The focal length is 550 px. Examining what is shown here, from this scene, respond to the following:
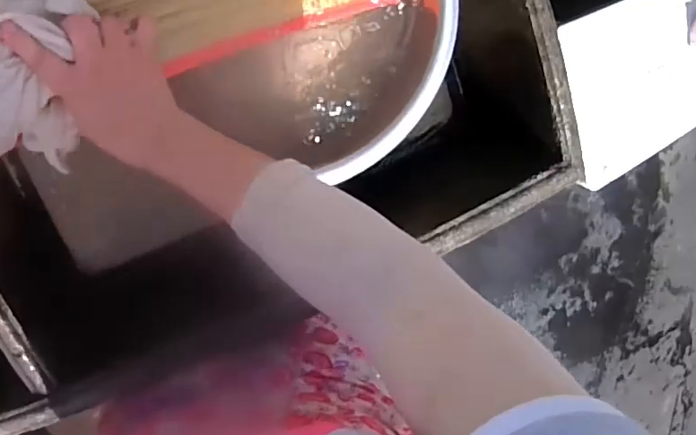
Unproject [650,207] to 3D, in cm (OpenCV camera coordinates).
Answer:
(100.0, -2.6, 161.6)

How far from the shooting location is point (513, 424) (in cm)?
22.3

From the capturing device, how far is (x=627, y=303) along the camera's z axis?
172.7cm

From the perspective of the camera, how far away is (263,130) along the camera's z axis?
1.749 ft

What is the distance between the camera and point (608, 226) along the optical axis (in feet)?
5.12

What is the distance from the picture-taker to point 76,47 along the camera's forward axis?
1.202 feet

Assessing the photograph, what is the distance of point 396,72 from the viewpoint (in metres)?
0.57

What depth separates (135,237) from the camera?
0.59m

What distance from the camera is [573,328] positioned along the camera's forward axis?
165.6cm

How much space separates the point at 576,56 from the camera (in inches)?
27.34
